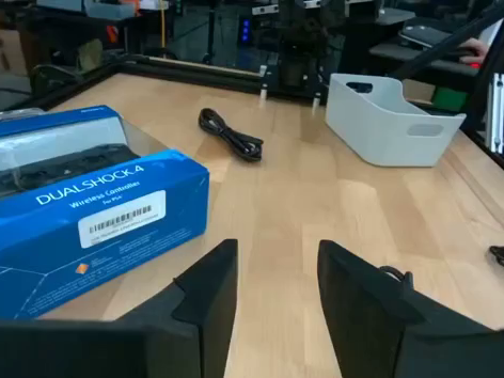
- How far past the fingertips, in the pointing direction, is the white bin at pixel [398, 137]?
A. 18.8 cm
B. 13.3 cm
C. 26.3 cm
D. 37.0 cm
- D
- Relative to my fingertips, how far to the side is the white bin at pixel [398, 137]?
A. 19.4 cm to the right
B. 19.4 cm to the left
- A
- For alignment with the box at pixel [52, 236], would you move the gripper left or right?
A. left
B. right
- A
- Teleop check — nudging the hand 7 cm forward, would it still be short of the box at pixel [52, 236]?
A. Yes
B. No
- A
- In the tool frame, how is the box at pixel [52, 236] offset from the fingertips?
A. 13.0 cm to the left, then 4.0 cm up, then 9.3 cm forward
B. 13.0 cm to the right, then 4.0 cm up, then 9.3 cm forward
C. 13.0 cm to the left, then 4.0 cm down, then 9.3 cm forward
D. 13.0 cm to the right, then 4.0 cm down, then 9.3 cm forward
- C
